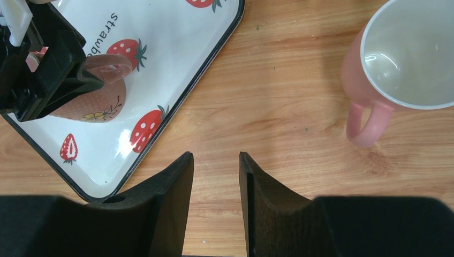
Suppose the picture is rotated 270 degrees clockwise. Is the mug at (x=398, y=74) then in the top or bottom half?
Answer: top
To reach the mug at (x=398, y=74) from the image centre, should the gripper move towards or away from the image's left edge?
Answer: away from
